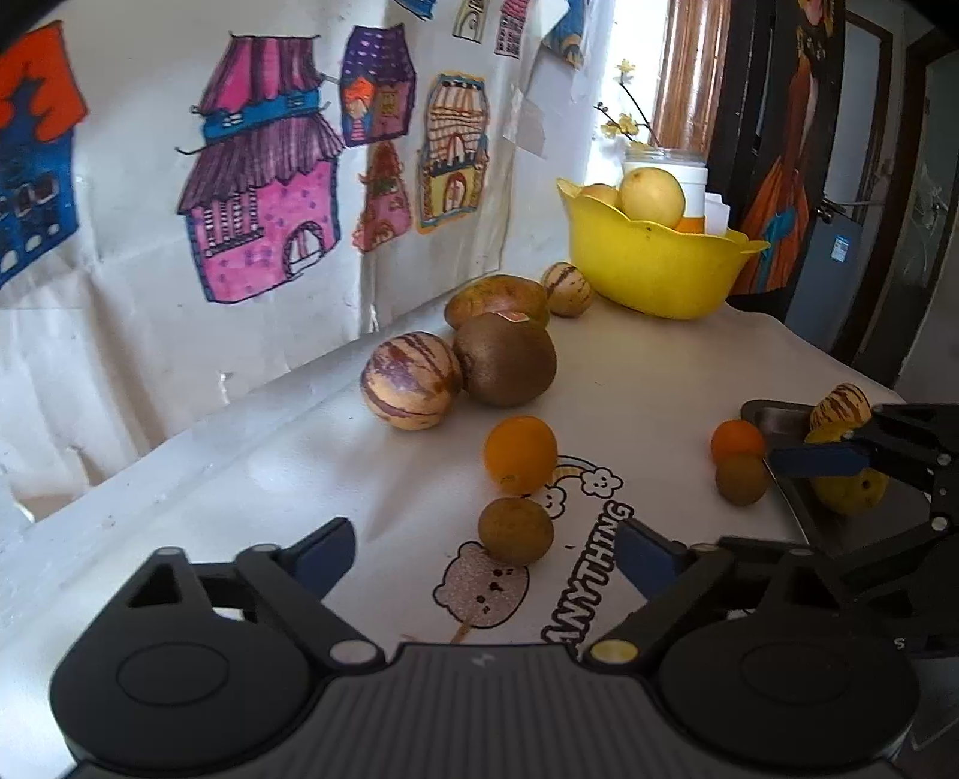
Scanning the photo from the right edge inward, does the small orange at x=521, y=453 show up later than the white jar? -> yes
If you crop this photo from the top edge downward, is the white jar the last of the two to be cut away, compared with the small orange at x=521, y=453? -> no
After a left-right flip of the image, is the white jar to the left or right of the small orange at x=521, y=453? -> left
If each half of the frame held a separate inventory, which half's inventory, right or left, would be missing the yellow bowl at x=654, y=269? -> left
A horizontal line sweeps down the photo from the top edge. Which of the small orange at x=521, y=453 or the white jar does it touch first? -> the white jar
If the yellow bowl at x=654, y=269 were shoved to the left across the picture, would it head toward the middle or the edge? -> the middle
